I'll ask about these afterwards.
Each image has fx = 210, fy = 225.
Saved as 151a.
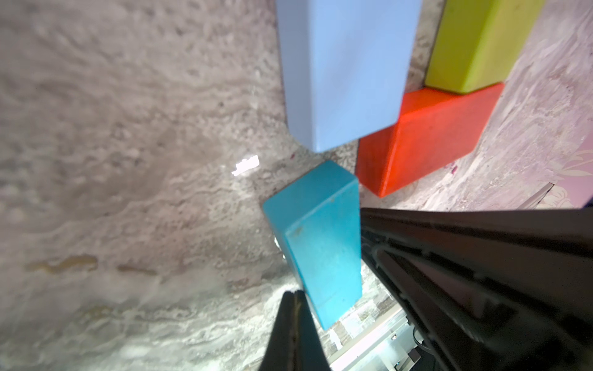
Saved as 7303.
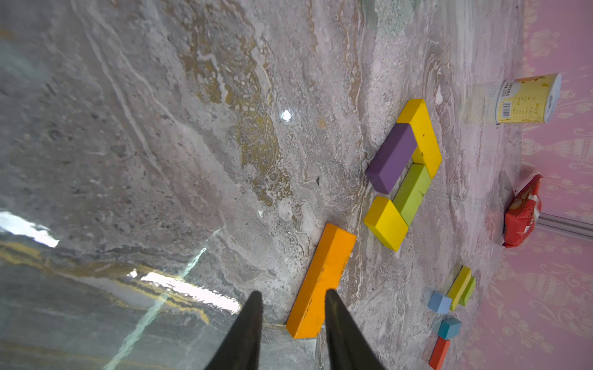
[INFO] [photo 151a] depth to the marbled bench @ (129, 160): 2 inches
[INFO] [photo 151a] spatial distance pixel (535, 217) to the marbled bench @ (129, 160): 5 inches
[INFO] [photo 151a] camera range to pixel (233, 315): 4 inches
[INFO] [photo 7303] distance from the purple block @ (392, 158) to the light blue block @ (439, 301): 12 inches
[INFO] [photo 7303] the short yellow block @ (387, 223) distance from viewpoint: 8 inches
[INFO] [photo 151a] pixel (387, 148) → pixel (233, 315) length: 4 inches
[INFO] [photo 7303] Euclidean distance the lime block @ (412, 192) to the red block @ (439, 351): 16 inches
